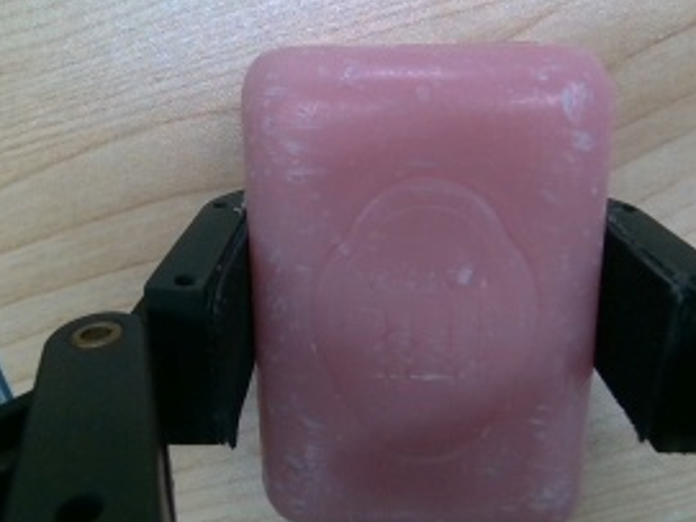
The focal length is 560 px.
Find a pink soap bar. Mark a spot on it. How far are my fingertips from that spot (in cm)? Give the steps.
Where the fingertips would meet: at (407, 261), depth: about 11.4 cm
Pink soap bar: at (430, 147), depth: about 7.1 cm
Ahead = object depth - fingertip depth = 7.1 - 11.4 = -4.3 cm
Right of the fingertips: about -0.1 cm
Down from the fingertips: about -1.7 cm
Straight-line distance = sqrt(ahead^2 + right^2 + down^2) = sqrt((-4.3)^2 + (-0.1)^2 + (-1.7)^2) = 4.6 cm
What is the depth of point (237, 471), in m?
0.123
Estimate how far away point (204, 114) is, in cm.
10.6
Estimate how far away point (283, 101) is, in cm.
7.1
